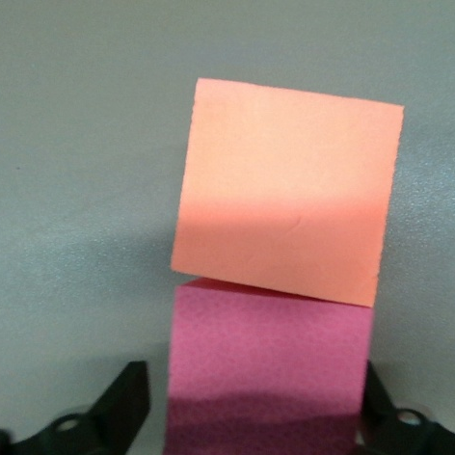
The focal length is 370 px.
Could you tell me the width of the orange block seen at (290, 168)? No need to be exact. Reply in plain English.
Answer:
The true width of the orange block seen at (290, 168) is 6 cm.
Tell me how far into the scene the orange block seen at (290, 168) sits, measured from the camera. No need to be exact. Reply in plain English.
Answer:
In this image, the depth of the orange block seen at (290, 168) is roughly 11 cm.
What's the camera's distance to the pink block seen at (269, 363)? No need to be exact. Reply in plain English.
Answer:
The z-distance from the camera to the pink block seen at (269, 363) is 11 cm.
